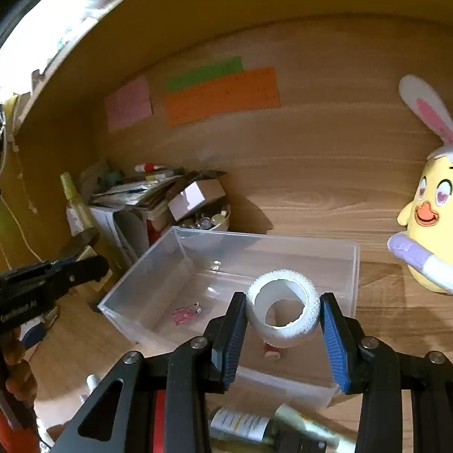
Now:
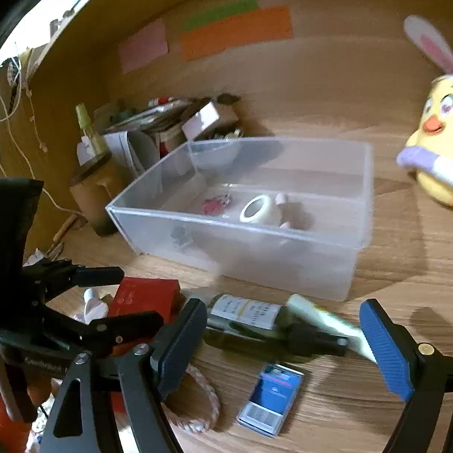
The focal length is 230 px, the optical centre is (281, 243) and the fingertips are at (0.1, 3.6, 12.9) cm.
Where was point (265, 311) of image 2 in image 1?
[256, 425]
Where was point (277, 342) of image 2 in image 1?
[266, 446]
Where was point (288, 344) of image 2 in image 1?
[276, 447]
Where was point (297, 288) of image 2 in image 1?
[284, 396]
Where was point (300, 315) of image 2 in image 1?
[287, 422]
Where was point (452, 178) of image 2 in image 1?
[442, 282]
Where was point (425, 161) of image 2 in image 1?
[416, 259]
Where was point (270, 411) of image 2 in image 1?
out of view
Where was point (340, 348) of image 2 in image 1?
[320, 450]
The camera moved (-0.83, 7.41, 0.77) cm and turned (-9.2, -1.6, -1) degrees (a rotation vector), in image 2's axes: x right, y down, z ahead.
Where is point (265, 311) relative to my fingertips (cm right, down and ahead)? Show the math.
In image 1: (256, 425)
Lens distortion: too large to triangulate
Depth: about 14.0 cm
Right of the camera: about -1.0 cm
Down from the camera: about 4.3 cm
Offset = (right, down, depth) - fingertips = (-1.0, 4.3, 14.0) - (0.1, 3.6, 12.9) = (-1.1, 0.7, 1.1) cm
Between the fingers? maybe
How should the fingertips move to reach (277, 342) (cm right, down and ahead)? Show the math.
In image 1: (266, 446)
Lens distortion: too large to triangulate
Depth: about 13.3 cm
Right of the camera: about -0.3 cm
Down from the camera: about 6.1 cm
Offset = (right, down, depth) - fingertips = (-0.3, 6.1, 13.3) - (0.1, 3.6, 12.9) = (-0.4, 2.5, 0.4) cm
Between the fingers? no
